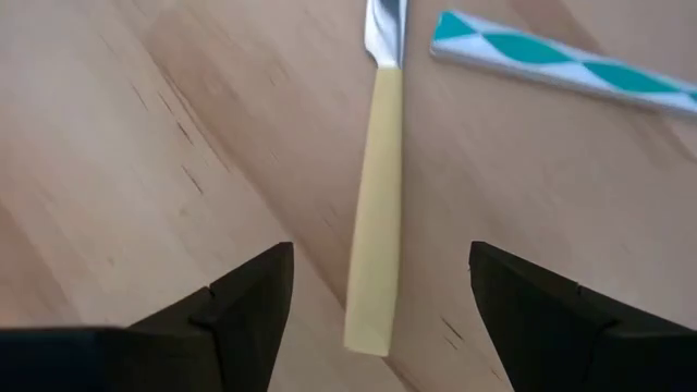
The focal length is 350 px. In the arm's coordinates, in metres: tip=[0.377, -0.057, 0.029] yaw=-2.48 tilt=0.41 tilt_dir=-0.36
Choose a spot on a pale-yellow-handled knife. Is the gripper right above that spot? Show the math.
Pale-yellow-handled knife: at (375, 218)
Where the gripper would land: (395, 246)
Offset right in the picture ≈ -0.008 m
Offset up in the picture ≈ 0.011 m
Picture right, in the arm's axes = (cos(yaw), sin(yaw)) = (cos(-2.48), sin(-2.48)) = (-0.789, -0.614)
Picture up, in the arm's axes = (-sin(yaw), cos(yaw)) = (0.614, -0.789)
Move = offset right · picture right + offset up · picture up = -0.008 · (-0.789, -0.614) + 0.011 · (0.614, -0.789) = (0.013, -0.004) m
New position = tip + move = (0.377, -0.057) + (0.013, -0.004) = (0.390, -0.061) m
Distance to move = √(0.013² + (-0.004)²) = 0.014 m
Lined up (within 0.02 m)? 0.014 < 0.02, so yes
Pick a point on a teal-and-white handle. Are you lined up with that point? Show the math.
Teal-and-white handle: at (566, 65)
Where the gripper would land: (395, 246)
Offset right in the picture ≈ 0.061 m
Offset up in the picture ≈ 0.065 m
Picture right, in the arm's axes = (cos(yaw), sin(yaw)) = (cos(-2.48), sin(-2.48)) = (-0.789, -0.614)
Picture up, in the arm's axes = (-sin(yaw), cos(yaw)) = (0.614, -0.789)
Move = offset right · picture right + offset up · picture up = 0.061 · (-0.789, -0.614) + 0.065 · (0.614, -0.789) = (-0.008, -0.089) m
New position = tip + move = (0.377, -0.057) + (-0.008, -0.089) = (0.369, -0.146) m
Distance to move = √((-0.008)² + (-0.089)²) = 0.089 m
Lined up (within 0.02 m)? 0.089 ≥ 0.02, so no
